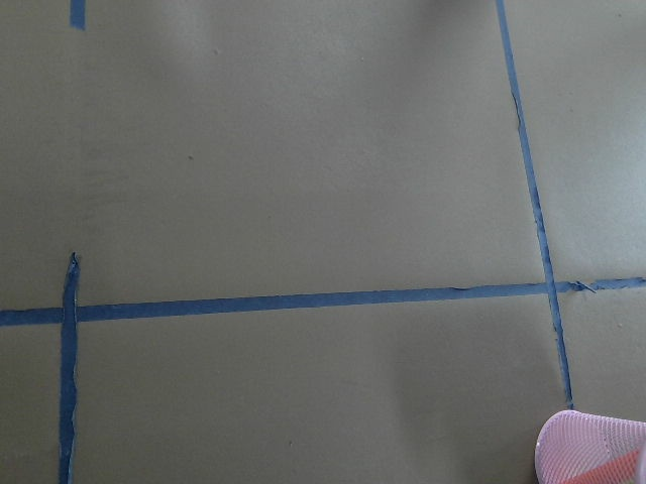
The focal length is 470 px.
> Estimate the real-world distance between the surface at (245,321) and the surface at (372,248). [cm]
11.9 cm
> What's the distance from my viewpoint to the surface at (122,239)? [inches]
12.6 in
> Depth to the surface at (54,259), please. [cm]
30.2 cm
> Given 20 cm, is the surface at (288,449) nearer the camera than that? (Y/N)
N
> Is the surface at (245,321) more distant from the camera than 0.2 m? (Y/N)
Y
